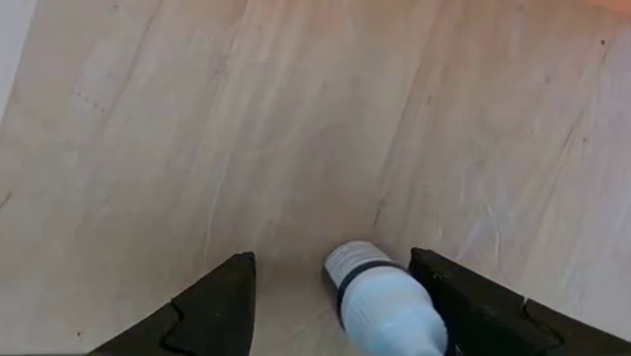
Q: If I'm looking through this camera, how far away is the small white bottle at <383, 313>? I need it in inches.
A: 3.1 inches
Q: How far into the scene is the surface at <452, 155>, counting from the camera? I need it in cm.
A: 11.2 centimetres
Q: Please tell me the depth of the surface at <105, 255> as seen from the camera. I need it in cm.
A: 9.9 centimetres
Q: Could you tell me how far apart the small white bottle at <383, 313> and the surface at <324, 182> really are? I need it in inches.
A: 1.5 inches
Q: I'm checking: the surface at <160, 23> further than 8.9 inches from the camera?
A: No
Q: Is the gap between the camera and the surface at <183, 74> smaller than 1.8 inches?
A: No
